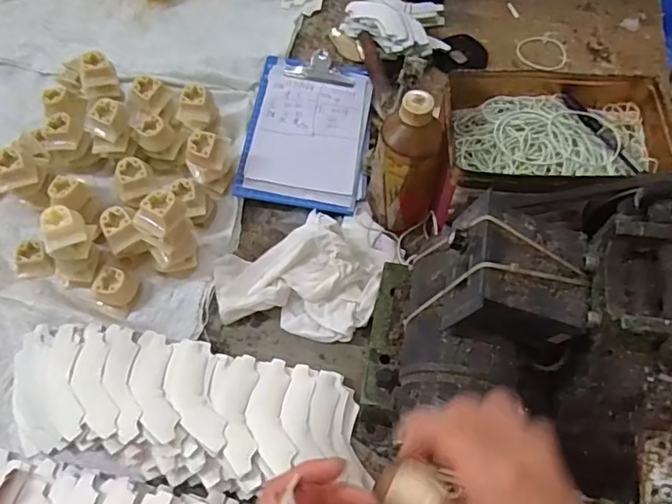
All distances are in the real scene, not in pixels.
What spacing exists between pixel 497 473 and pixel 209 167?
491 millimetres

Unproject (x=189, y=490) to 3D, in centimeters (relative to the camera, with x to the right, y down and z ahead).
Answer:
(-13.9, 22.6, 51.3)

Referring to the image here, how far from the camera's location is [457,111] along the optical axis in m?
0.63

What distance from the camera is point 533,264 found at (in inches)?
15.45

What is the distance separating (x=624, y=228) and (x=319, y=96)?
460 millimetres

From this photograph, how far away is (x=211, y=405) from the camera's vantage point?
1.740 ft

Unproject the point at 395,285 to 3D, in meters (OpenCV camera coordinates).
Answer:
(0.059, 0.033, 0.538)

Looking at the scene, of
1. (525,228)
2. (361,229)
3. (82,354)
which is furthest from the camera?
(361,229)

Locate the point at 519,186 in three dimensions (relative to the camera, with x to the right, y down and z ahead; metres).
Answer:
(0.178, -0.064, 0.524)

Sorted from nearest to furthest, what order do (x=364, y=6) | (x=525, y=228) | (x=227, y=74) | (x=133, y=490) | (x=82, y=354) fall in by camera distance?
(x=525, y=228)
(x=133, y=490)
(x=82, y=354)
(x=227, y=74)
(x=364, y=6)

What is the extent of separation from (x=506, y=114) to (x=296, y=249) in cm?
27.3

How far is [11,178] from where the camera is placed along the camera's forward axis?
608 mm

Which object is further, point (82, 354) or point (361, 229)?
point (361, 229)

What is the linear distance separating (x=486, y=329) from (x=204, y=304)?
32.1 centimetres

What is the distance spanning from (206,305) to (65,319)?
0.15m

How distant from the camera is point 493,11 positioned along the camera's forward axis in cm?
84.4

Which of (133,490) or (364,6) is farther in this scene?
(364,6)

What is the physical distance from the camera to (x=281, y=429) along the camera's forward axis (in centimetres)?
51.8

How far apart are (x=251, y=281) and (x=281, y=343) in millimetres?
76

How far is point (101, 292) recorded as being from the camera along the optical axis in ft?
1.92

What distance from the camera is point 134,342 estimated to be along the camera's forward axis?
56.9 centimetres

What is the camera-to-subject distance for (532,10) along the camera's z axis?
2.785ft
